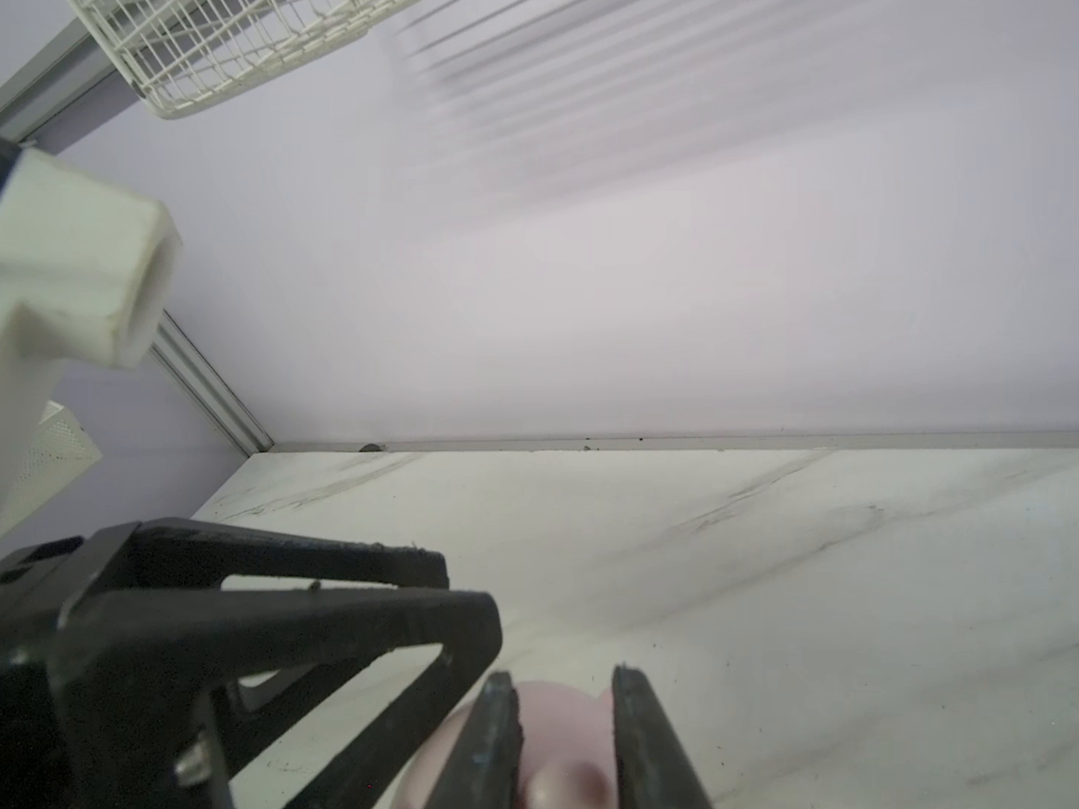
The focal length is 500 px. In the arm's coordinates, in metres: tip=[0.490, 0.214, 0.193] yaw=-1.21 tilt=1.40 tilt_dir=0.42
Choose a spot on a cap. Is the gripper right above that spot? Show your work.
Cap: at (568, 752)
Going straight down, the gripper lands at: (580, 723)
Gap right in the image ≈ -0.001 m
Gap up in the image ≈ -0.006 m
Image right, in the arm's axes = (cos(yaw), sin(yaw)) = (cos(-1.21), sin(-1.21)) = (0.353, -0.936)
Image up, in the arm's axes = (-sin(yaw), cos(yaw)) = (0.936, 0.353)
Move = gap right × image right + gap up × image up = -0.001 × (0.353, -0.936) + (-0.006) × (0.936, 0.353) = (-0.006, -0.001) m
Target = tip + move = (0.490, 0.214) + (-0.006, -0.001) = (0.484, 0.213) m
Distance to move = √((-0.006)² + (-0.001)²) = 0.006 m
Lined up (within 0.02 m)? 0.006 < 0.02, so yes
